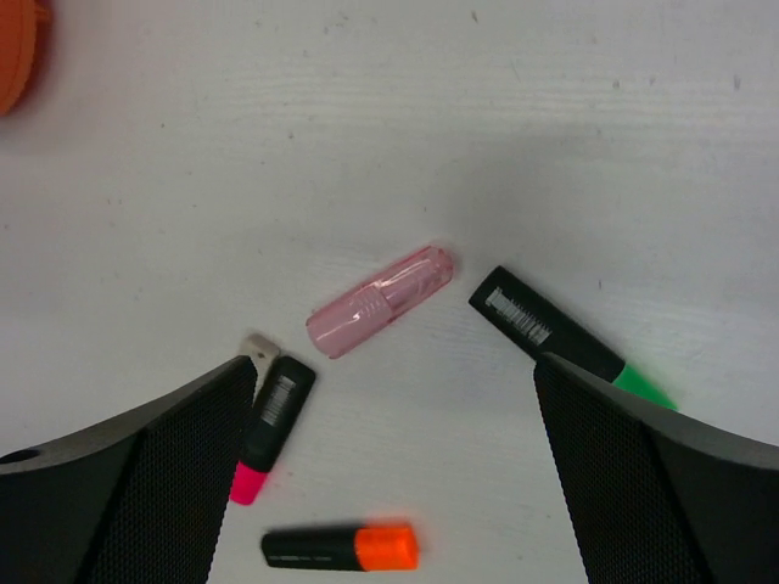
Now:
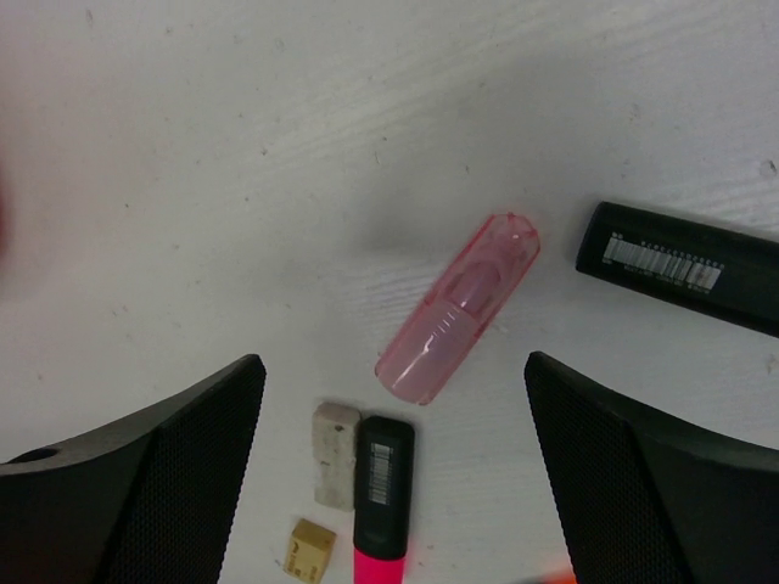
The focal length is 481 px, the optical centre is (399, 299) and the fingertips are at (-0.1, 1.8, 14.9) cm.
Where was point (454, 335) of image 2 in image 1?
[374, 317]
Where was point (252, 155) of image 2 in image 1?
[281, 134]
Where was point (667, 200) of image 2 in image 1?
[537, 279]
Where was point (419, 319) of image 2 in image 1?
[353, 297]
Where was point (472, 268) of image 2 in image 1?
[403, 277]
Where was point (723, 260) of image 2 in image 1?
[552, 328]
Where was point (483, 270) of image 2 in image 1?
[410, 281]
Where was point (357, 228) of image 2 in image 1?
[334, 216]
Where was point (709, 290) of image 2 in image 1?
[539, 343]
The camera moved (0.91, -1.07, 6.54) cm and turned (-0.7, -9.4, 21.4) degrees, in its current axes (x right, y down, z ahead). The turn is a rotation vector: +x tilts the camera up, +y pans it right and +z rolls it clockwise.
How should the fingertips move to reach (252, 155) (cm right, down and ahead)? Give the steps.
In image 1: (281, 134)
Lens distortion: small
Without the rotation = (281, 134) rotated by (0.7, 9.4, -21.4) degrees = (309, 172)
Parallax in x = 309 - 252 = 57 px
Pixels from centre = 309 - 399 = -90 px
Depth = (focal length * move right - pixels from centre * move ahead) / parallax = (481 * 0.91 - (-90) * 6.54) / 57 = (437.71 - (-588.6)) / 57 = 1026.31 / 57 = 18.0 cm
Right of the camera = (x - centre x) * depth / focal length = (252 - 399) * 18.0 / 481 = -5.5 cm
Down from the camera = (y - centre y) * depth / focal length = (155 - 299) * 18.0 / 481 = -5.4 cm
Offset = (right, down, depth) - fingertips = (-5.5, -5.4, 18.0) - (-0.1, 1.8, 14.9) = (-5.4, -7.2, 3.1) cm
Would the fingertips close on that exact spot? no
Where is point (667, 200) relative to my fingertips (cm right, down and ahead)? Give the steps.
In image 1: (537, 279)
Lens distortion: small
Without the rotation = (537, 279) rotated by (0.7, 9.4, -21.4) degrees = (606, 205)
Parallax in x = 606 - 667 = -61 px
Pixels from centre = 606 - 399 = 207 px
Depth = (focal length * move right - pixels from centre * move ahead) / parallax = (481 * 0.91 - 207 * 6.54) / (-61) = (437.71 - 1353.78) / (-61) = -916.07 / (-61) = 15.0 cm
Right of the camera = (x - centre x) * depth / focal length = (667 - 399) * 15.0 / 481 = 8.4 cm
Down from the camera = (y - centre y) * depth / focal length = (200 - 299) * 15.0 / 481 = -3.1 cm
Offset = (right, down, depth) - fingertips = (8.4, -3.1, 15.0) - (-0.1, 1.8, 14.9) = (8.5, -4.9, 0.1) cm
Would the fingertips close on that exact spot? no
